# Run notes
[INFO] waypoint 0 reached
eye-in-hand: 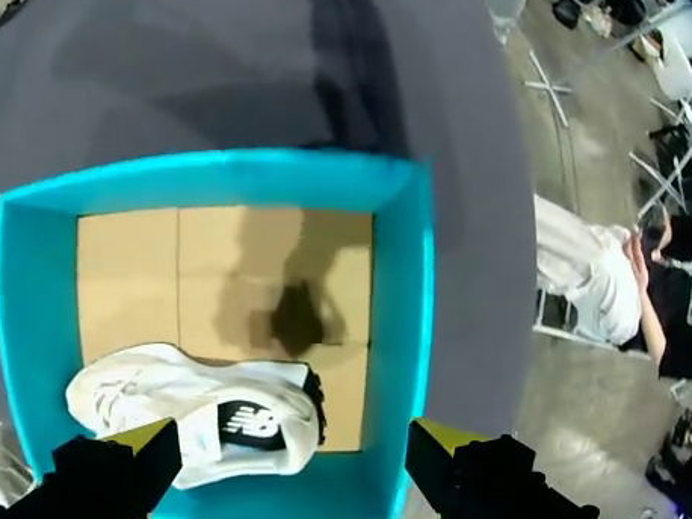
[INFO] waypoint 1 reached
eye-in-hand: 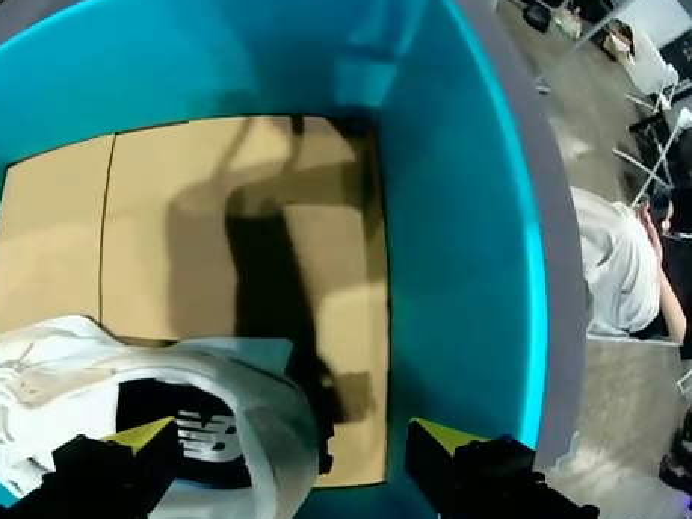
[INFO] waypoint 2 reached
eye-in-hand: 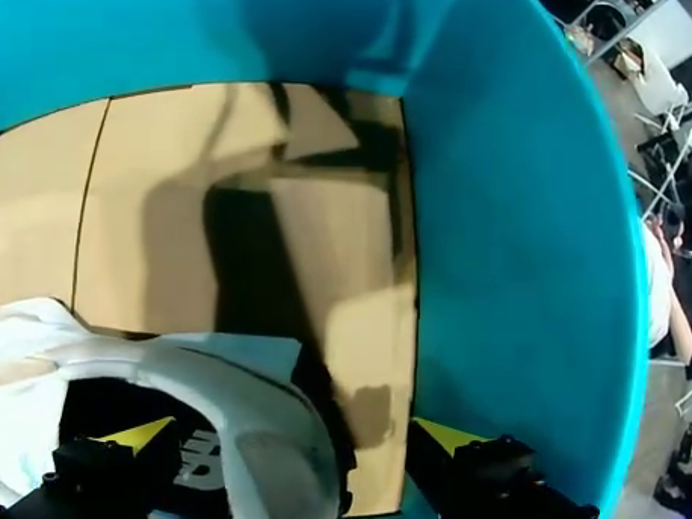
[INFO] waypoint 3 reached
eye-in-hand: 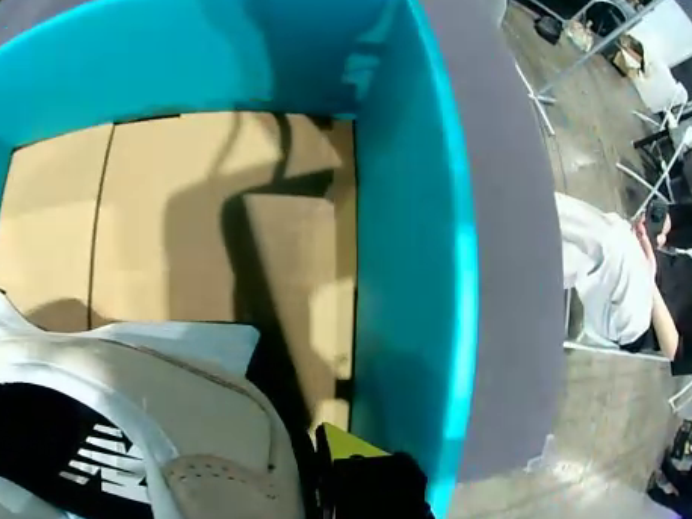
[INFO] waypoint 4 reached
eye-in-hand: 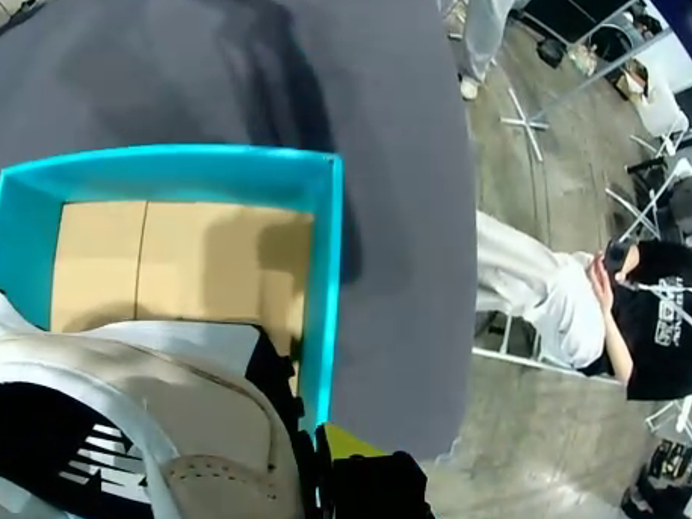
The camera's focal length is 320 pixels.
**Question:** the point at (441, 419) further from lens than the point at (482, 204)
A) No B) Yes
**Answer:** A)

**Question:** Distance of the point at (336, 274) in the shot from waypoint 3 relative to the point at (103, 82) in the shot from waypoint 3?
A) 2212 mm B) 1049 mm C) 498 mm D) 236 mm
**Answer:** D)

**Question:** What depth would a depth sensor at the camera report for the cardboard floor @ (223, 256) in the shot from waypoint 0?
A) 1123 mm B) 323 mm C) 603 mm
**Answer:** B)

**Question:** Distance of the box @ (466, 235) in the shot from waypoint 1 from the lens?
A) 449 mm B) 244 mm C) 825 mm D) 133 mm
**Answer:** D)

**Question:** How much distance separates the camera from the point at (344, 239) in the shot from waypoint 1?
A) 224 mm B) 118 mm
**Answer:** A)

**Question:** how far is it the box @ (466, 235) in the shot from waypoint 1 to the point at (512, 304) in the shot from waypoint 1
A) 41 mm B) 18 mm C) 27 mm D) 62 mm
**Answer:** A)

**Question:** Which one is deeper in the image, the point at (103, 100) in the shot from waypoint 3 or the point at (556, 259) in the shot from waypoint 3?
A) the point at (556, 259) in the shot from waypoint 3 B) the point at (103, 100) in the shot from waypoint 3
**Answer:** A)

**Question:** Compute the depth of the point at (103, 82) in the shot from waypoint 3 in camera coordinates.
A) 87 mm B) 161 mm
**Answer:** B)

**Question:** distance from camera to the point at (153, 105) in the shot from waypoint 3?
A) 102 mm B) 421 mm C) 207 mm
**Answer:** C)

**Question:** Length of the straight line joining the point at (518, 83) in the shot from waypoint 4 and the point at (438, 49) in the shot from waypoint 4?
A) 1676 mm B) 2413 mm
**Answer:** A)

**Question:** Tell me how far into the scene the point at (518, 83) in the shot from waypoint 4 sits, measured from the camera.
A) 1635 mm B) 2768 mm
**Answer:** A)

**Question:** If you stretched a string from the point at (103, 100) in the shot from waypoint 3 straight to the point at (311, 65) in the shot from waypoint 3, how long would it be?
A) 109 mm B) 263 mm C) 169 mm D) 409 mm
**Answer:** C)

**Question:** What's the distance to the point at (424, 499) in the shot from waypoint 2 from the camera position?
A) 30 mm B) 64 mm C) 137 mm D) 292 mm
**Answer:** C)

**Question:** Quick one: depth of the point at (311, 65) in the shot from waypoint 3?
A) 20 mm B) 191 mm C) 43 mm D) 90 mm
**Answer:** B)

